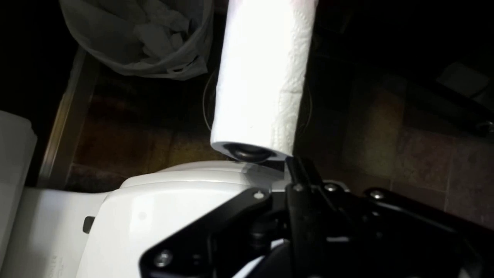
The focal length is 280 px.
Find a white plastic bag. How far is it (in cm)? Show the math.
Position in the image: (97, 43)
Endpoints: (75, 40), (212, 40)
Span in pixels = 212 - 75 = 137 px
True span ≈ 25.5 cm
Distance from the camera = focal length · true span / span in pixels = 280 · 25.5 / 137 = 52.1 cm
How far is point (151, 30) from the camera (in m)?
0.674
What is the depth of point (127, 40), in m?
0.663
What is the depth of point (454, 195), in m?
0.771
